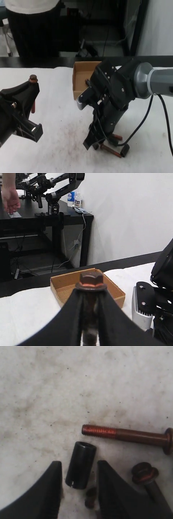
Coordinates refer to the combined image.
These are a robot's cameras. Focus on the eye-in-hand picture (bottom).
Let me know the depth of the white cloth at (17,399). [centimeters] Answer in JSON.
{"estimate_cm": 15.0}

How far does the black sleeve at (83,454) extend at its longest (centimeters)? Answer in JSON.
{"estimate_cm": 3.6}

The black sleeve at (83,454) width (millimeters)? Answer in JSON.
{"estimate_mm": 17}

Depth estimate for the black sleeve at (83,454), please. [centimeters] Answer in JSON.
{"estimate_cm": 13.3}

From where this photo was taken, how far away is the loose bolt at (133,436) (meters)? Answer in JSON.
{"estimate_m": 0.134}

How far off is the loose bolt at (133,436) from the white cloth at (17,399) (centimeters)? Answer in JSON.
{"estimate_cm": 9.9}

